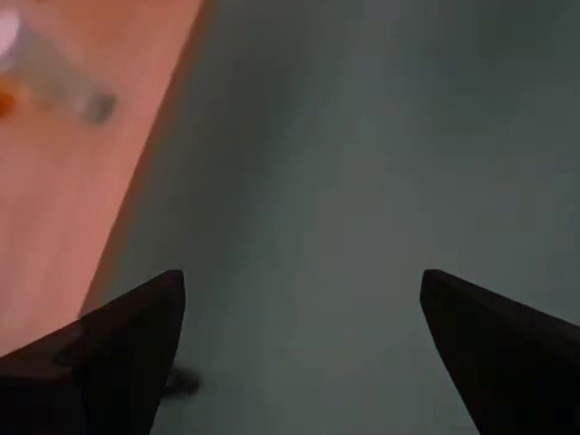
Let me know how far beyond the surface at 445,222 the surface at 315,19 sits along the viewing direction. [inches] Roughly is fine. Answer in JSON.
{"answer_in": 3}
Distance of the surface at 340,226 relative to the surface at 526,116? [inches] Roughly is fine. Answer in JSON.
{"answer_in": 6}
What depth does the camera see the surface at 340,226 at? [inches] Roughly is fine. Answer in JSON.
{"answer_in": 12}
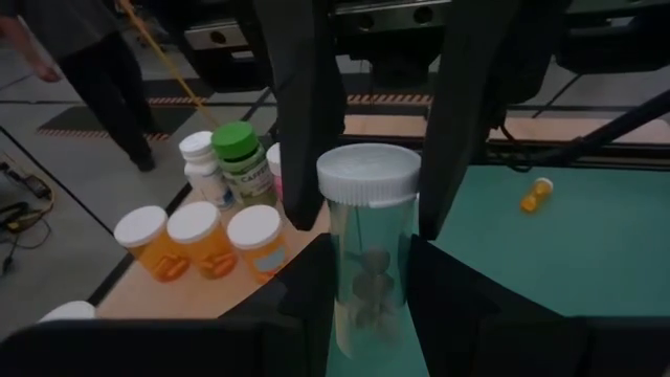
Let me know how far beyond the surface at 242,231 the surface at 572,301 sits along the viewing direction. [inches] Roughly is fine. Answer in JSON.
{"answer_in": 5}
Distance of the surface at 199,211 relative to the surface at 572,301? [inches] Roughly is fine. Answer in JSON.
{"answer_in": 17}
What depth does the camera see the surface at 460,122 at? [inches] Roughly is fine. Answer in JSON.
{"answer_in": 3}
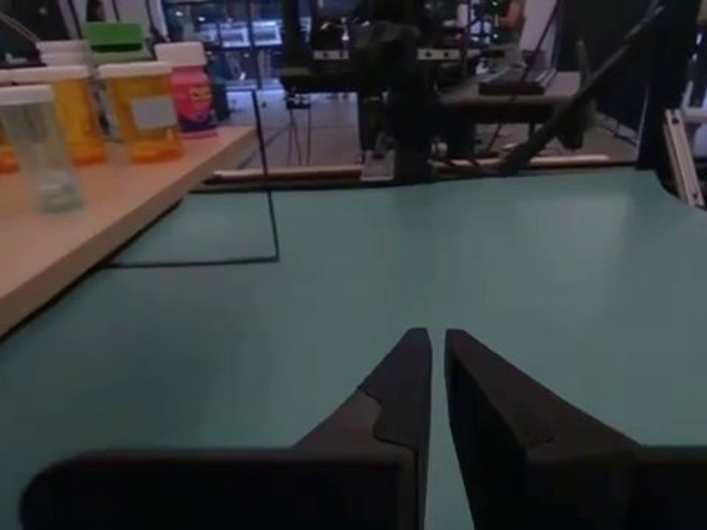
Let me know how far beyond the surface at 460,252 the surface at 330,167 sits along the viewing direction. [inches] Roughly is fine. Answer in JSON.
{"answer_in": 12}
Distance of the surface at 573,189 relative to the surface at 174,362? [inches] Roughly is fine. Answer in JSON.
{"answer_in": 22}
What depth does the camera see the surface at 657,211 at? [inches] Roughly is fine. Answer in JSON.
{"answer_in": 22}
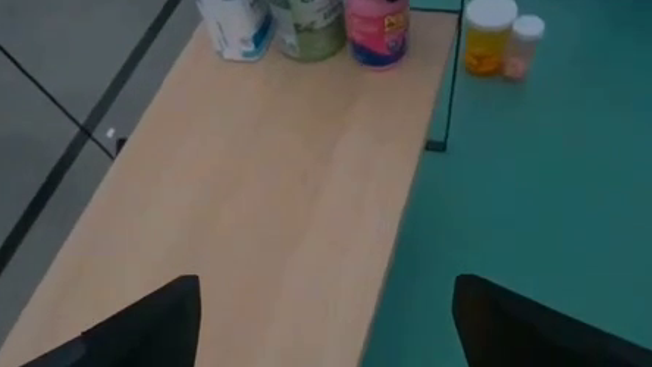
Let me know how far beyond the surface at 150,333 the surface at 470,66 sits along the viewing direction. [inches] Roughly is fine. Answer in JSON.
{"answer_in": 17}
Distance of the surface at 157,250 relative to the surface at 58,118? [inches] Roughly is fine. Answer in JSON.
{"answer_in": 73}
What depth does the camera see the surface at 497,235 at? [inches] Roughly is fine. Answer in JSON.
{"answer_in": 16}
